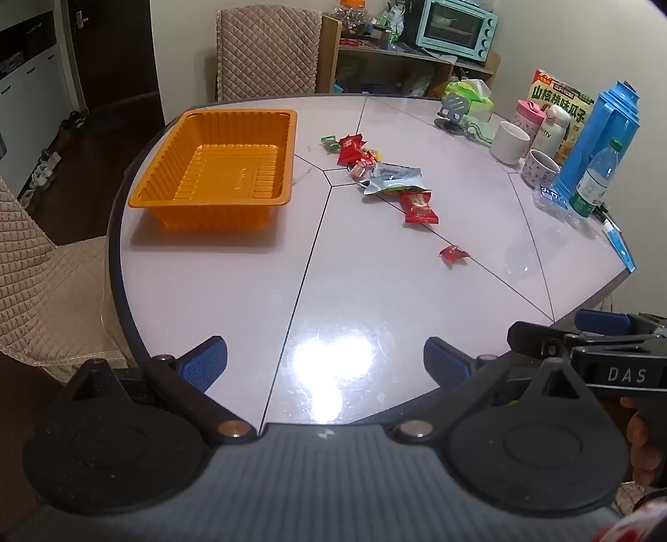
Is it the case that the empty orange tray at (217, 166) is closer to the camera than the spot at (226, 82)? yes
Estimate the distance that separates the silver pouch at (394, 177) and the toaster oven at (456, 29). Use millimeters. 1285 millimetres
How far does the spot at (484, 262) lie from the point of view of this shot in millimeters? 430 millimetres
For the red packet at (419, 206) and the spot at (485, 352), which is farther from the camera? the red packet at (419, 206)
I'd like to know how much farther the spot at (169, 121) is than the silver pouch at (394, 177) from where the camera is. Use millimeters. 878 millimetres
